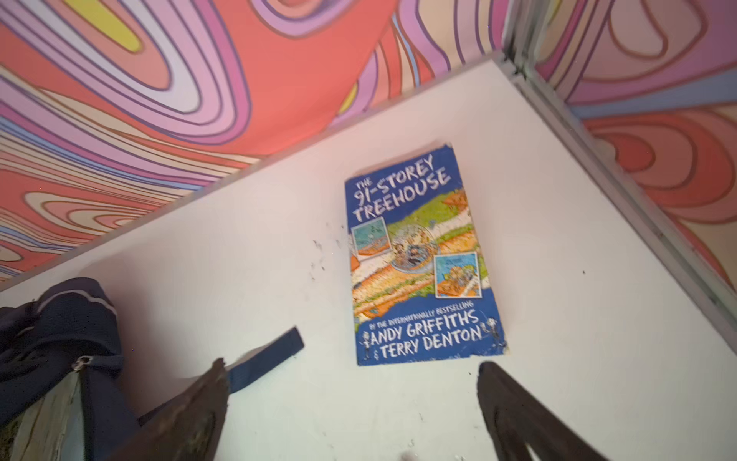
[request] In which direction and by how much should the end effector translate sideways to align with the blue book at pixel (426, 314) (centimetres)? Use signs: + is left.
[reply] -6.2
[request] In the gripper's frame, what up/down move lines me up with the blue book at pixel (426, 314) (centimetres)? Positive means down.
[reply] 9.0
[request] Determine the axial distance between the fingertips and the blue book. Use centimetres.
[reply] 12.5
